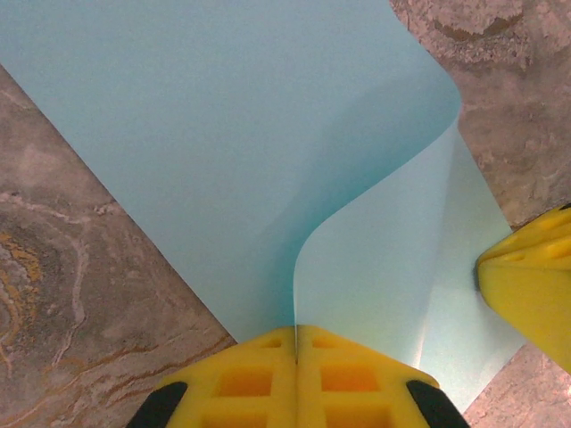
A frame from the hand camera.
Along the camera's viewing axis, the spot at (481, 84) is 0.122 m out.
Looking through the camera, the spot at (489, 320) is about 0.128 m away.
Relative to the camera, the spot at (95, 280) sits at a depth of 0.086 m.
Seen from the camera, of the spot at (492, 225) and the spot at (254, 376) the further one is the spot at (492, 225).
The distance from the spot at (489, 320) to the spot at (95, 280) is 0.131 m.
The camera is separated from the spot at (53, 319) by 0.084 m.
